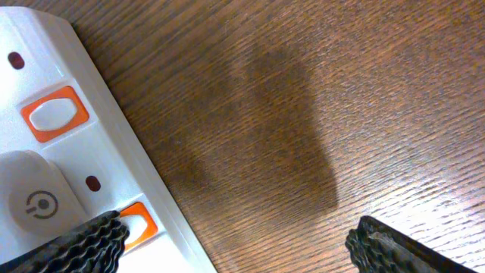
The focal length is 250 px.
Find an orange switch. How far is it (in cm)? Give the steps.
Location: (135, 213)
Edge pixels: (124, 209), (143, 241)
Span in the image = √((143 - 124)² + (241 - 209)²) = 37 px
Physical span ≈ 1.6 cm
Distance from the camera = focal length × physical span / span in the image = 250 × 1.6 / 37 = 10.8 cm
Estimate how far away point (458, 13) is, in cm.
9.0
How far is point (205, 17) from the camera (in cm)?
10.4
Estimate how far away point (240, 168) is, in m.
0.114
